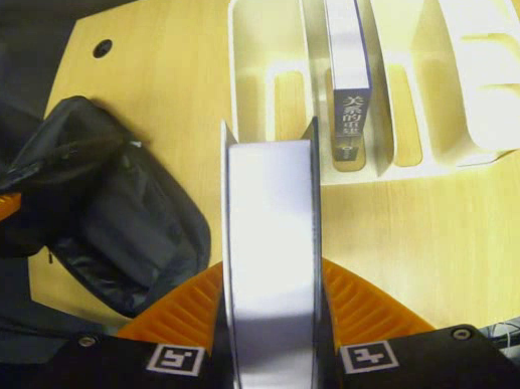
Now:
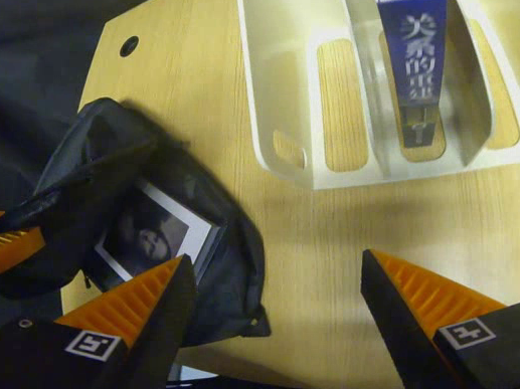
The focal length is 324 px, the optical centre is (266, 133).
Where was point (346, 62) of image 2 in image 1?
[297, 90]
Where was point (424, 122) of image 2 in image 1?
[351, 146]
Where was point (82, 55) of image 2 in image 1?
[51, 50]
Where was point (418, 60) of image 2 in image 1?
[351, 115]
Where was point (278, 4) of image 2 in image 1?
[252, 43]
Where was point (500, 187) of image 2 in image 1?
[404, 195]
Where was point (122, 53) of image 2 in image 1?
[95, 54]
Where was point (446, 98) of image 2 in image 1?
[368, 132]
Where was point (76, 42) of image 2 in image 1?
[45, 36]
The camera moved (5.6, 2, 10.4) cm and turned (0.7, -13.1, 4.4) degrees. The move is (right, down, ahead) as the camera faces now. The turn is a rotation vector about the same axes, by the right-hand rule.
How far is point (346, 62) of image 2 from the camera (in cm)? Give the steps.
Same point in image 1: (297, 90)
Lens distortion: too large to triangulate
Depth ≈ 36.8 cm
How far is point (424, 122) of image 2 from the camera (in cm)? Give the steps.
Same point in image 1: (351, 146)
Lens distortion: too large to triangulate
Depth ≈ 22.8 cm
